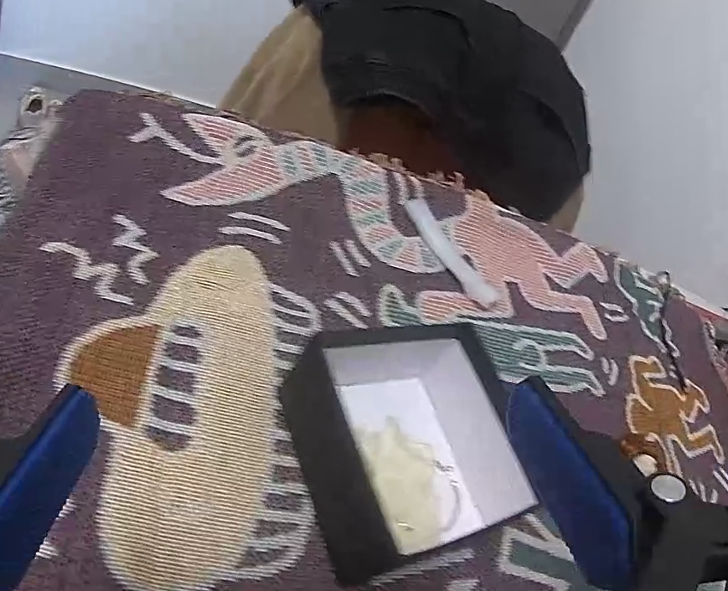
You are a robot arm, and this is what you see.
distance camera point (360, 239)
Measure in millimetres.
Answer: I'd estimate 411 millimetres.
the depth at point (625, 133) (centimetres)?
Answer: I'd estimate 132.3 centimetres.
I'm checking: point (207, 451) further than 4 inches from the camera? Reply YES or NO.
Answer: YES.
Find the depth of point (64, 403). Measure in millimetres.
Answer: The depth is 94 millimetres.
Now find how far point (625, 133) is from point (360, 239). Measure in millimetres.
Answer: Close to 1270 millimetres.
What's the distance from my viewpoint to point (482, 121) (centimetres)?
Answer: Roughly 65.2 centimetres from the viewpoint.
